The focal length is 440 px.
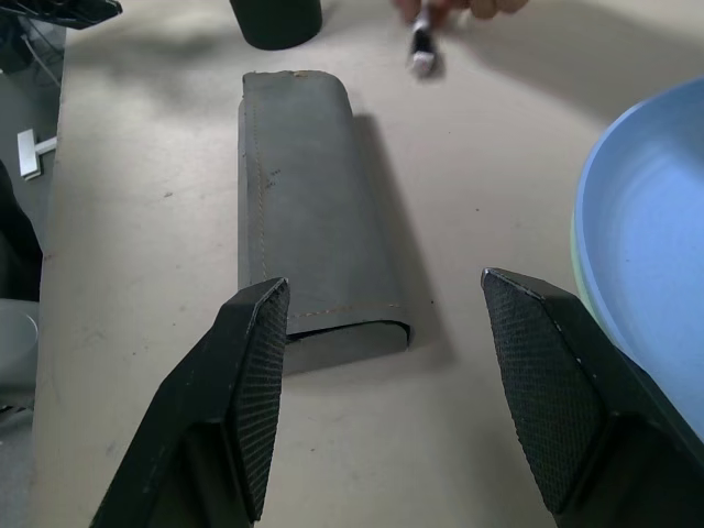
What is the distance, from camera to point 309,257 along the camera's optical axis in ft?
0.53

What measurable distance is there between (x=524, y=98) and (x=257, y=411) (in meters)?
0.23

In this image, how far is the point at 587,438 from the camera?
62 mm

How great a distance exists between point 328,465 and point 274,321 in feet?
0.27

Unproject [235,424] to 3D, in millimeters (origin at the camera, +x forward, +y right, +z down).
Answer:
(62, -16, 23)

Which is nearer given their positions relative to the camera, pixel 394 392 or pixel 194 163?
pixel 394 392

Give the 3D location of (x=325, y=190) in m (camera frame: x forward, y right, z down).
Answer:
(0.180, -0.009, -0.030)

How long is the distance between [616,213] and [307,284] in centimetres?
12.3

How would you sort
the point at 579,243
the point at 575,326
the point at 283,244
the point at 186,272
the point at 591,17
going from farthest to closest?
the point at 591,17
the point at 186,272
the point at 283,244
the point at 579,243
the point at 575,326

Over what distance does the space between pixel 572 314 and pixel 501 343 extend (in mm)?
26

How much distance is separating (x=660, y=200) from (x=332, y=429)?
0.16 meters

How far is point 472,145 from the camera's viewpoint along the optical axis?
0.743 ft

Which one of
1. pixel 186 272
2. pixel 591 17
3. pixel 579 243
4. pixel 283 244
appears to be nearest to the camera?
pixel 579 243

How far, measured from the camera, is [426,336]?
0.564 ft

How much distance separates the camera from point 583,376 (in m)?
0.06

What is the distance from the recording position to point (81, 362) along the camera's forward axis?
0.19 m

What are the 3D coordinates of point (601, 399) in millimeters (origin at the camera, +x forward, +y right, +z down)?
(60, 35, 19)

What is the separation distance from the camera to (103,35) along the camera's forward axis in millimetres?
352

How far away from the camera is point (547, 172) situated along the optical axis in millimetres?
208

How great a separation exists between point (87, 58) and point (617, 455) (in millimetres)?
409

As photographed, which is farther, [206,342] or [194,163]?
[194,163]

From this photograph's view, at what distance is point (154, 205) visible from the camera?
0.24m

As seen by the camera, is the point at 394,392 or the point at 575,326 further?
the point at 394,392
